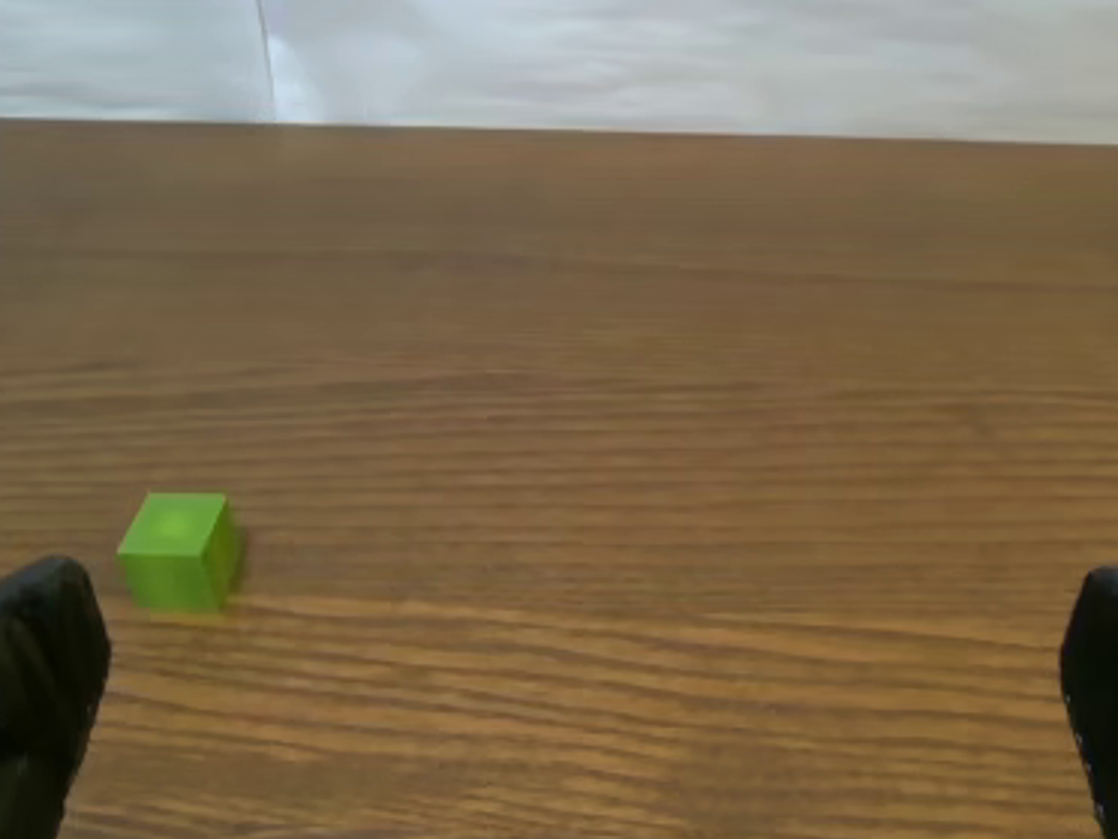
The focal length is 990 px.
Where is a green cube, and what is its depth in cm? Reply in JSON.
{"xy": [178, 551], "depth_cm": 29.5}
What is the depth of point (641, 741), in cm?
27.3
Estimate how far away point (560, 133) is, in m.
0.634
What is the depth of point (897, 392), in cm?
40.9
